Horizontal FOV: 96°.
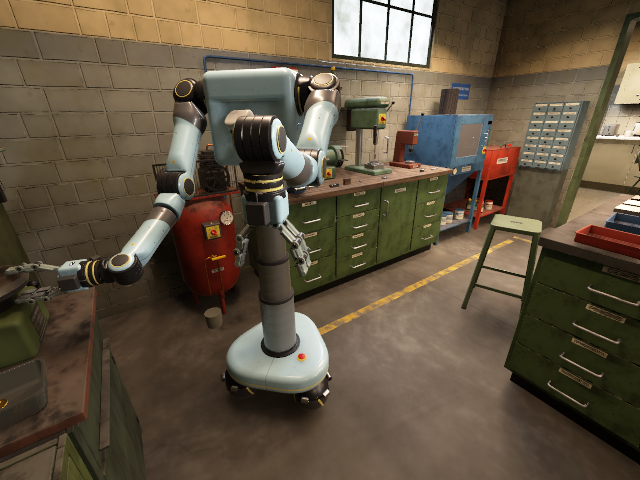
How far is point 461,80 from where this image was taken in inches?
133.09

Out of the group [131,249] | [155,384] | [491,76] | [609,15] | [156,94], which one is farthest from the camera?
[491,76]

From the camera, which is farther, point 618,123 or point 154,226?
point 618,123

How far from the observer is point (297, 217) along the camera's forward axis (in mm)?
1879

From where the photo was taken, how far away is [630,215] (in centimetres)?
128.7

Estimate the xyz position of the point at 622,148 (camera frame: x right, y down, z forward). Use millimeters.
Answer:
(5010, -1515, 4748)

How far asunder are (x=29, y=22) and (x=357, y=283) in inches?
98.35

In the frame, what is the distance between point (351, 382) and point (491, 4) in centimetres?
422.6

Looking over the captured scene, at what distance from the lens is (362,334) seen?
1.866 metres

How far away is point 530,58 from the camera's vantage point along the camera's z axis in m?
3.322

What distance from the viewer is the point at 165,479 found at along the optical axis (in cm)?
113.4

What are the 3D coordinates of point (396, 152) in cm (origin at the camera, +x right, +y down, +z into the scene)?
(74.8, -85.6, 280.4)

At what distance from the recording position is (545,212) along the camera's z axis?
3.399m

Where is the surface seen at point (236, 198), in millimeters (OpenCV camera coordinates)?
(-674, -335, 2315)

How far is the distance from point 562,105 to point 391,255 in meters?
2.510

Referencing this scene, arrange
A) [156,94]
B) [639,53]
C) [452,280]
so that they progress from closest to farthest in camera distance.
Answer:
[156,94] → [452,280] → [639,53]

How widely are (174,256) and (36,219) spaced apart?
790 mm

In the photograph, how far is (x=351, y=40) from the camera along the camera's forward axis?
8.116ft

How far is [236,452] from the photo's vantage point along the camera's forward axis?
1.221 metres

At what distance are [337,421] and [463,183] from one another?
3.795m

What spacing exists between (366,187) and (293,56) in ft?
3.826

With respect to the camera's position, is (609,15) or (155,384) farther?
(609,15)
